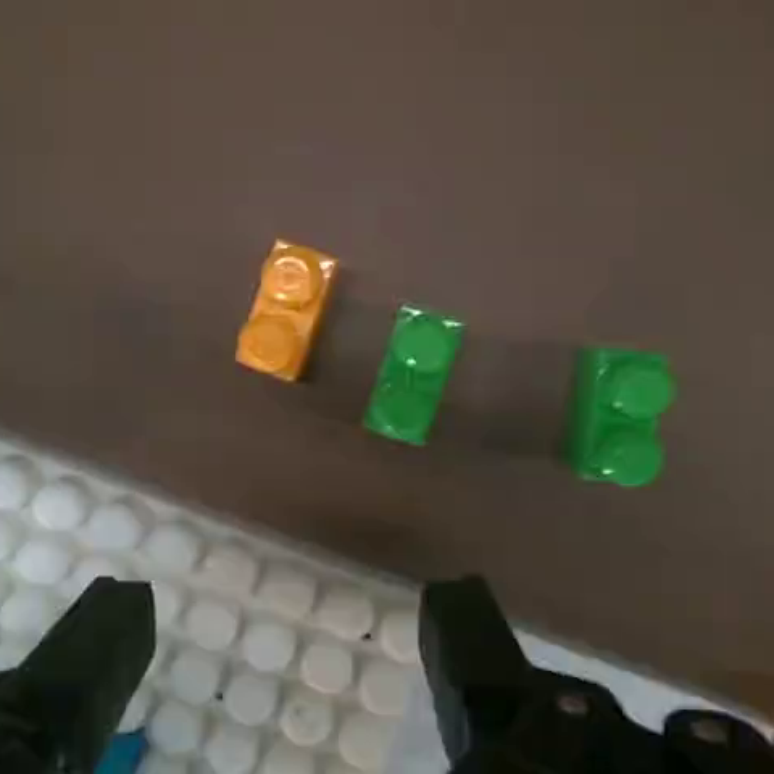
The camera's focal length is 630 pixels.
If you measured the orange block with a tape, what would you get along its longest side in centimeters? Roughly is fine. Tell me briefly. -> 6 cm, roughly.
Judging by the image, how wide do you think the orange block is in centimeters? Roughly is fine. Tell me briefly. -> Maybe 3 cm.
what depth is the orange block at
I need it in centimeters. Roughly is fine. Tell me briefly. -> 29 cm or so.
